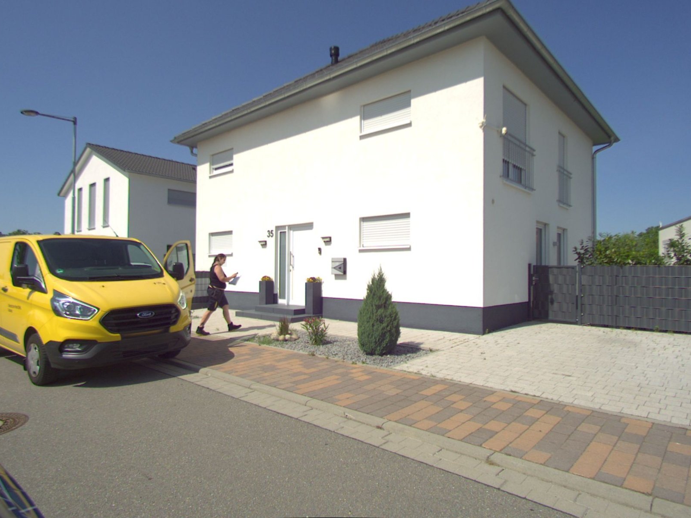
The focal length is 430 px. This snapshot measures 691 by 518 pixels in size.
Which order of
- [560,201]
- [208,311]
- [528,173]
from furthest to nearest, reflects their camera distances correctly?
[560,201] > [528,173] > [208,311]

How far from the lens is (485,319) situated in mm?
8299

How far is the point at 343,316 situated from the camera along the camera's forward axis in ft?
34.6

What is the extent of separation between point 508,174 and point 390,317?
488 cm

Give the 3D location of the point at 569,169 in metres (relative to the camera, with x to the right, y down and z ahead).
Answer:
(6.54, -2.54, 12.76)

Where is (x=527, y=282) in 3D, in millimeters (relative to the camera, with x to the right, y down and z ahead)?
(4123, 511, 9909)

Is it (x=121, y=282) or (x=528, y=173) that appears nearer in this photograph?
(x=121, y=282)

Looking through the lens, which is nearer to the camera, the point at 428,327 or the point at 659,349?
the point at 659,349

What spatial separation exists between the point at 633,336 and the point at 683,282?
5.05 ft

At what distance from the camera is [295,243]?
471 inches

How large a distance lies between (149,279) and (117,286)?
54cm

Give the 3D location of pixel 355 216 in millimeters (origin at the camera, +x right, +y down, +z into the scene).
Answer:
(223, -984, 10371)

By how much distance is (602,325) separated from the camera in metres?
9.13

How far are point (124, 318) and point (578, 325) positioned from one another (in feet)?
28.8

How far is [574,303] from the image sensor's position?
9511mm

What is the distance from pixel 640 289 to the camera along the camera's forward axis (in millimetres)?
8626

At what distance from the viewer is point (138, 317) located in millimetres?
5470

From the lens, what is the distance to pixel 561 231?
40.6 ft

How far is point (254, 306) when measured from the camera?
12.9 meters

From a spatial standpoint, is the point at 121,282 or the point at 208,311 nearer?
the point at 121,282

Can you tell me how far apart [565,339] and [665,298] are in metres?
2.42

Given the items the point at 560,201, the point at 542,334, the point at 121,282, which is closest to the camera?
the point at 121,282

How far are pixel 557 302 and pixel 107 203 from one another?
19910 millimetres
